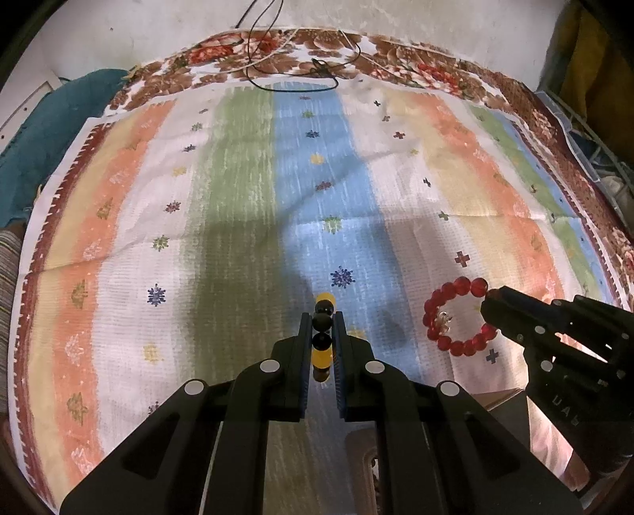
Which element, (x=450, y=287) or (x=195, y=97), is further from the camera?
(x=195, y=97)

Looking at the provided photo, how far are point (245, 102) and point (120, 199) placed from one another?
0.908ft

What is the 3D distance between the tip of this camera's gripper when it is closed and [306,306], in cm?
8.2

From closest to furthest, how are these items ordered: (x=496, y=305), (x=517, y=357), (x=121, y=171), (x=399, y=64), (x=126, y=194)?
(x=496, y=305) < (x=517, y=357) < (x=126, y=194) < (x=121, y=171) < (x=399, y=64)

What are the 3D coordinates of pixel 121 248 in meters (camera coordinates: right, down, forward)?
(-0.234, -0.015, 0.214)

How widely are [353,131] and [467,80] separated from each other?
611mm

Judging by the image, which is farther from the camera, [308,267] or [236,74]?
[236,74]

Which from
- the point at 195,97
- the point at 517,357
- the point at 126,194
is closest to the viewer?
the point at 517,357

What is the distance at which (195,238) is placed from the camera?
0.23 metres

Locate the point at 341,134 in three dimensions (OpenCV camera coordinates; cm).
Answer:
(3.1, -19.2, 33.1)

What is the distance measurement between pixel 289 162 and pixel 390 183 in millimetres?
130

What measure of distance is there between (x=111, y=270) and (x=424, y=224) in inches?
14.31

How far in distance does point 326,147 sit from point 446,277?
22.9 centimetres

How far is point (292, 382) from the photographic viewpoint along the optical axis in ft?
0.24

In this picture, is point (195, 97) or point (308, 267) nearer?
point (308, 267)

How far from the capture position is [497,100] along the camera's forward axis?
525mm

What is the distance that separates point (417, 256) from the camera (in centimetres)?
24.1

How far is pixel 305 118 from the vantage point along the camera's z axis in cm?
34.5

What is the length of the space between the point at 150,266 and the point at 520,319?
0.31 m

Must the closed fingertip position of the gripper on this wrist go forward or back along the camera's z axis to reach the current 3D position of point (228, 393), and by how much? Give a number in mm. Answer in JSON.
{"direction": "back", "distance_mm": 64}

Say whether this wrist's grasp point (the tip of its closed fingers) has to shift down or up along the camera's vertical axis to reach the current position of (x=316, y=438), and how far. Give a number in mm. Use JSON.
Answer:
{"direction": "down", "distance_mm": 105}

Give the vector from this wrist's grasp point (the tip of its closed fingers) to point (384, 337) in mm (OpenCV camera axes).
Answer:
(56, 32, 73)

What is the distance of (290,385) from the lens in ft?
0.23

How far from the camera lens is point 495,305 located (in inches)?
4.73

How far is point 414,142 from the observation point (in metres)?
0.34

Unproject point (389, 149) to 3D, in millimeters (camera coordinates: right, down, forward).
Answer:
(100, -165, 322)

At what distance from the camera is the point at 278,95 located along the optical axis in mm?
382
